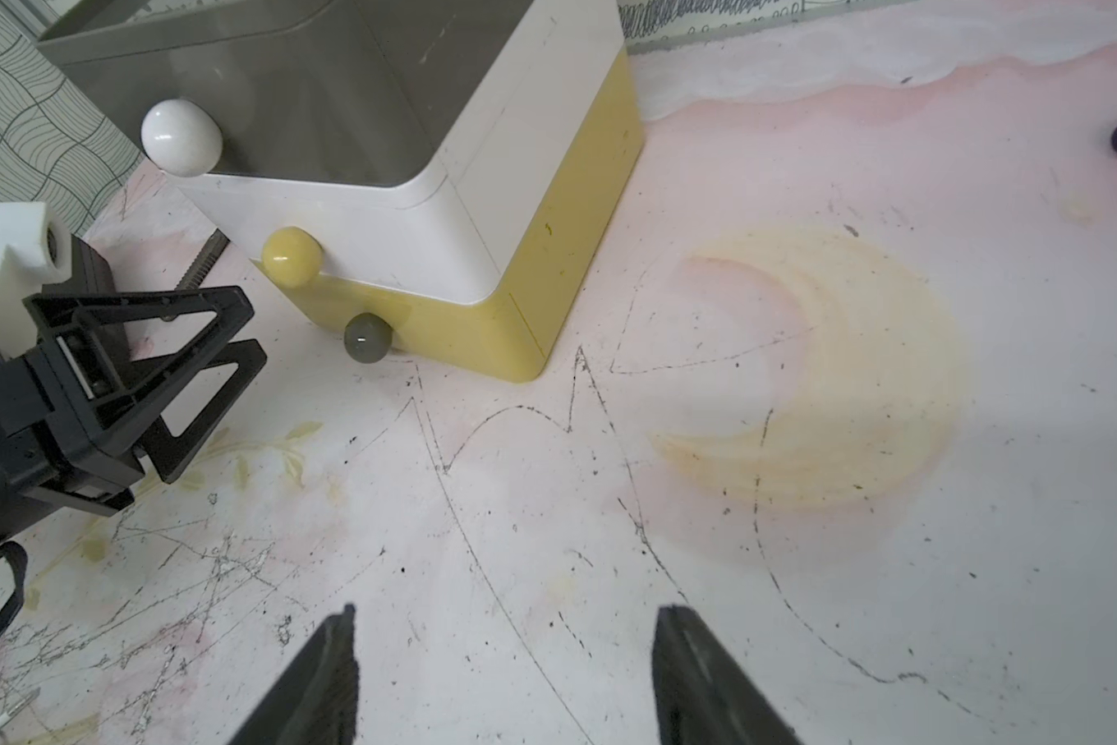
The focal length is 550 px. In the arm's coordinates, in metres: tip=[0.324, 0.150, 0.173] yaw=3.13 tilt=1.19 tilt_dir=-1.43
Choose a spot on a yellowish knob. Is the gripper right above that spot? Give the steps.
Yellowish knob: pixel (292, 255)
Spot straight below the gripper: (651, 741)
Error right in the image ≈ -0.127 m
Error up in the image ≈ 0.175 m
Image right, in the arm's axes = (cos(yaw), sin(yaw)) = (cos(3.13), sin(3.13)) = (-1.000, 0.012)
Image up, in the arm's axes = (-sin(yaw), cos(yaw)) = (-0.012, -1.000)
Move = error right × image right + error up × image up = -0.127 × (-1.000, 0.012) + 0.175 × (-0.012, -1.000) = (0.125, -0.177) m
Target = tip + move = (0.324, 0.150) + (0.125, -0.177) = (0.449, -0.027) m
Distance to move = √(0.125² + (-0.177)²) = 0.217 m
Lined up (within 0.02 m)? 0.217 ≥ 0.02, so no
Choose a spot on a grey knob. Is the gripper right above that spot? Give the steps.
Grey knob: pixel (370, 337)
Spot straight below the gripper: (651, 741)
Error right in the image ≈ -0.124 m
Error up in the image ≈ 0.177 m
Image right, in the arm's axes = (cos(yaw), sin(yaw)) = (cos(3.13), sin(3.13)) = (-1.000, 0.012)
Image up, in the arm's axes = (-sin(yaw), cos(yaw)) = (-0.012, -1.000)
Move = error right × image right + error up × image up = -0.124 × (-1.000, 0.012) + 0.177 × (-0.012, -1.000) = (0.122, -0.178) m
Target = tip + move = (0.324, 0.150) + (0.122, -0.178) = (0.446, -0.028) m
Distance to move = √(0.122² + (-0.178)²) = 0.216 m
Lined up (within 0.02 m)? 0.216 ≥ 0.02, so no
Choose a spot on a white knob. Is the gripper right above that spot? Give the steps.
White knob: pixel (183, 141)
Spot straight below the gripper: (651, 741)
Error right in the image ≈ -0.128 m
Error up in the image ≈ 0.170 m
Image right, in the arm's axes = (cos(yaw), sin(yaw)) = (cos(3.13), sin(3.13)) = (-1.000, 0.012)
Image up, in the arm's axes = (-sin(yaw), cos(yaw)) = (-0.012, -1.000)
Move = error right × image right + error up × image up = -0.128 × (-1.000, 0.012) + 0.170 × (-0.012, -1.000) = (0.126, -0.172) m
Target = tip + move = (0.324, 0.150) + (0.126, -0.172) = (0.450, -0.022) m
Distance to move = √(0.126² + (-0.172)²) = 0.213 m
Lined up (within 0.02 m)? 0.213 ≥ 0.02, so no
